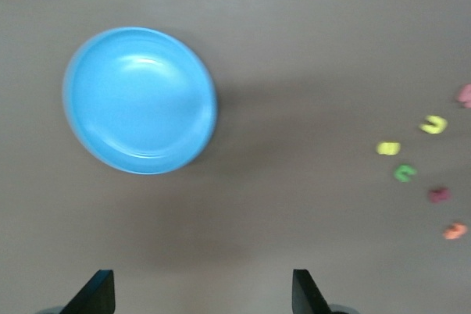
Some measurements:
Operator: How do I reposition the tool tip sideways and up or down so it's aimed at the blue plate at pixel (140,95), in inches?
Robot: 4.1 inches left and 5.1 inches up in the gripper frame.
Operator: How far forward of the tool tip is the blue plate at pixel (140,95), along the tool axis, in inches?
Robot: It's 10.4 inches.
